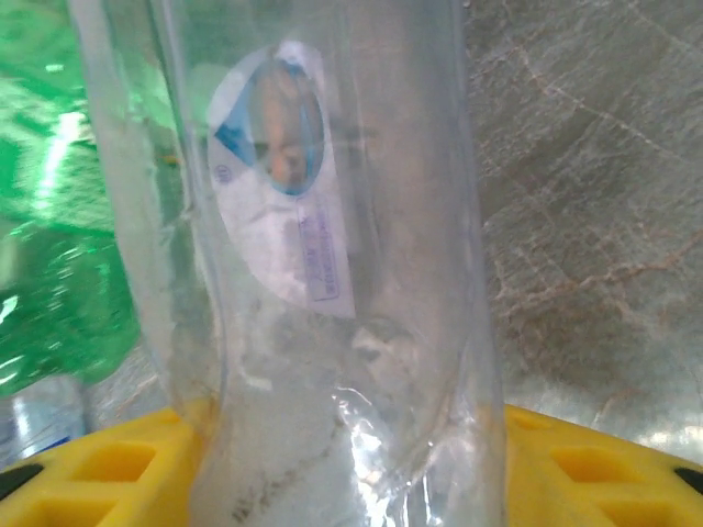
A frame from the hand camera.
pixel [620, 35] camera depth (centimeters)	8.8
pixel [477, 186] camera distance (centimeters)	10.5
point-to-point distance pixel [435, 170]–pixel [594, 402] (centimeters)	6.7
